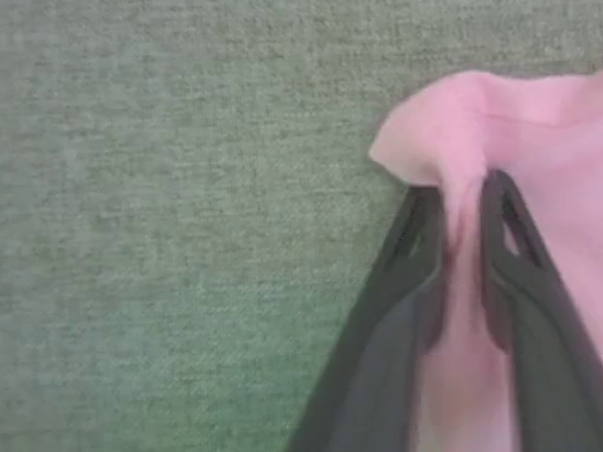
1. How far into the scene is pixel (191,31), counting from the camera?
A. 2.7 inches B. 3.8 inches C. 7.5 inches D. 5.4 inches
B
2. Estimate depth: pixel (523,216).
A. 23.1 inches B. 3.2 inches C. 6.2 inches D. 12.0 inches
B
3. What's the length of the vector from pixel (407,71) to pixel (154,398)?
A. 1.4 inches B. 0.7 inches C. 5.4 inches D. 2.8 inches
D
